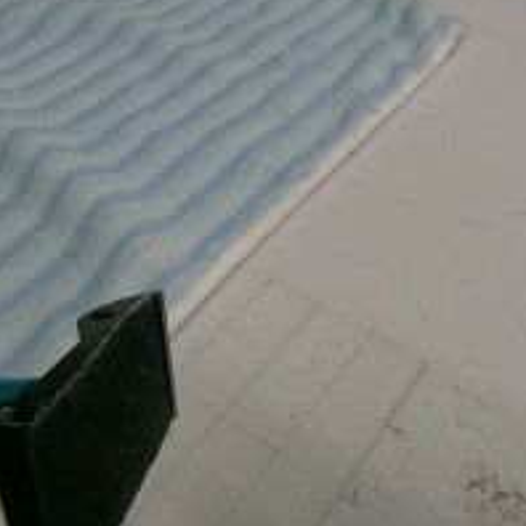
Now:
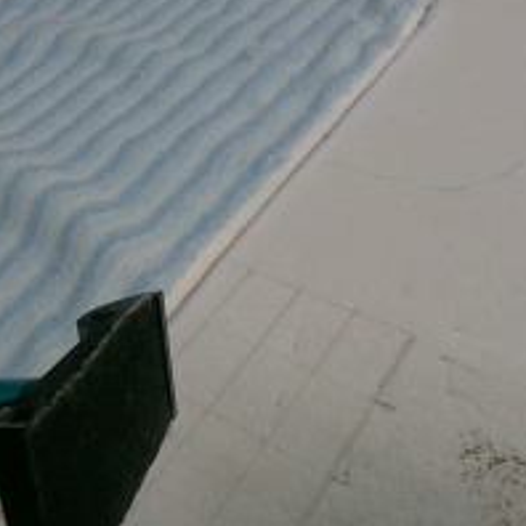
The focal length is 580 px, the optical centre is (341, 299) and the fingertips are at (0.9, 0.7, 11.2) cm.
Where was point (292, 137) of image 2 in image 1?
[319, 150]
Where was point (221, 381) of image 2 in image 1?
[236, 387]
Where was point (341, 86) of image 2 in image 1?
[370, 105]
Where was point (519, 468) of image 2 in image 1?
[521, 505]
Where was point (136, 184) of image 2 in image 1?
[161, 177]
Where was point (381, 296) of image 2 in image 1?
[397, 320]
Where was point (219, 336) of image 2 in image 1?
[235, 341]
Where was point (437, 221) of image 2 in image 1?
[455, 253]
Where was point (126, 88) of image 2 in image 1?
[154, 78]
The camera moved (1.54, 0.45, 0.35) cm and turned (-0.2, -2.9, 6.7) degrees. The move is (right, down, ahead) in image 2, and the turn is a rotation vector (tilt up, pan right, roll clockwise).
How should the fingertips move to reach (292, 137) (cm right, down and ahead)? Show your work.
Same point in image 1: (319, 150)
Lens distortion: small
Without the rotation = (319, 150) rotated by (0.2, 2.9, -6.7) degrees = (331, 150)
Shift in x = 331 − 292 = 39 px
Pixels from centre = 331 − 341 = -10 px
Depth = (focal length × move right − pixels from centre × move ahead) ÷ shift = (580 × 1.54 − (-10) × 0.35) ÷ 39 = (893.2 − (-3.5)) ÷ 39 = 896.7 ÷ 39 = 23.0 cm
Right of the camera = (x − centre x) × depth ÷ focal length = (292 − 341) × 23.0 ÷ 580 = -1.9 cm
Down from the camera = (y − centre y) × depth ÷ focal length = (137 − 299) × 23.0 ÷ 580 = -6.4 cm
Offset = (right, down, depth) − fingertips = (-1.9, -6.4, 23.0) − (0.9, 0.7, 11.2) = (-2.8, -7.1, 11.8) cm
Between the fingers? no
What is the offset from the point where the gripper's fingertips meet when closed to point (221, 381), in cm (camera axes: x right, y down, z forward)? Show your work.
Same point in image 1: (236, 387)
Lens distortion: small
Without the rotation = (236, 387) rotated by (0.2, 2.9, -6.7) degrees = (277, 394)
Shift in x = 277 − 221 = 56 px
Pixels from centre = 277 − 341 = -64 px
Depth = (focal length × move right − pixels from centre × move ahead) ÷ shift = (580 × 1.54 − (-64) × 0.35) ÷ 56 = (893.2 − (-22.4)) ÷ 56 = 915.6 ÷ 56 = 16.4 cm
Right of the camera = (x − centre x) × depth ÷ focal length = (221 − 341) × 16.4 ÷ 580 = -3.4 cm
Down from the camera = (y − centre y) × depth ÷ focal length = (381 − 299) × 16.4 ÷ 580 = 2.3 cm
Offset = (right, down, depth) − fingertips = (-3.4, 2.3, 16.4) − (0.9, 0.7, 11.2) = (-4.3, 1.6, 5.2) cm
Between the fingers? no
